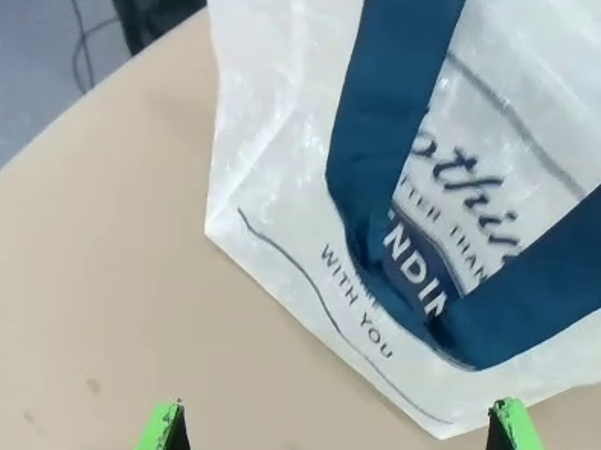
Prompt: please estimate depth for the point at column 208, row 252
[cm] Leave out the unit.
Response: 42.8

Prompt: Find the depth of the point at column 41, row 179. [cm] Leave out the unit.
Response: 43.6

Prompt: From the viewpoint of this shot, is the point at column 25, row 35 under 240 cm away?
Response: Yes

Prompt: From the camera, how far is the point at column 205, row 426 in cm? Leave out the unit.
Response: 37.4

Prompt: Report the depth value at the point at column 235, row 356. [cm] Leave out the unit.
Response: 39.8

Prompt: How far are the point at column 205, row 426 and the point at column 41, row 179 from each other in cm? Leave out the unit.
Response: 24.6

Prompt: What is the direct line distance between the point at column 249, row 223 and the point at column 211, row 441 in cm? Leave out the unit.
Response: 15.8

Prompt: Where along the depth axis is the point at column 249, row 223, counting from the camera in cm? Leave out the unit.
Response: 38.1

